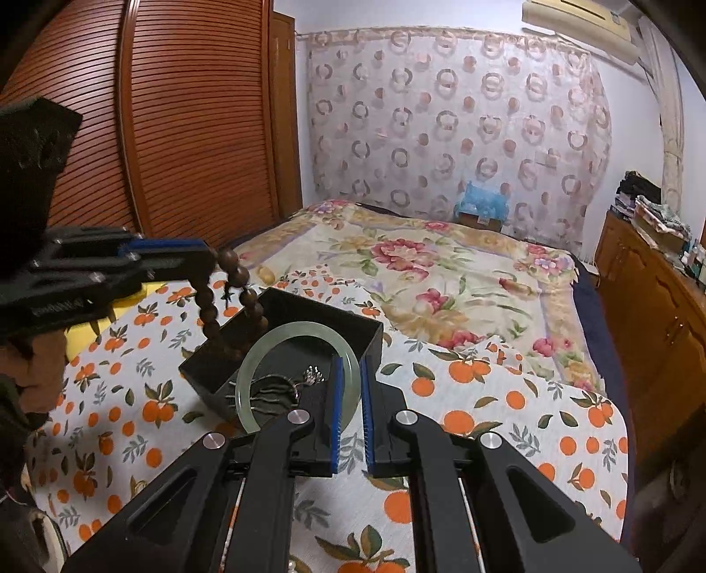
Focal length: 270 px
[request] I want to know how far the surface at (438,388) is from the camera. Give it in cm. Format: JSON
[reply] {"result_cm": 23.3}
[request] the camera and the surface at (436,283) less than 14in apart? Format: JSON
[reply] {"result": false}
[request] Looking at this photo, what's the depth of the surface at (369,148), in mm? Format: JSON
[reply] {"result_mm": 1855}
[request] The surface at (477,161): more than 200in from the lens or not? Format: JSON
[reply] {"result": false}
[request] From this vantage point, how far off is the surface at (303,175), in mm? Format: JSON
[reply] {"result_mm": 2175}
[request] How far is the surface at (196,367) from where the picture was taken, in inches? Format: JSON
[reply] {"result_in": 8.0}
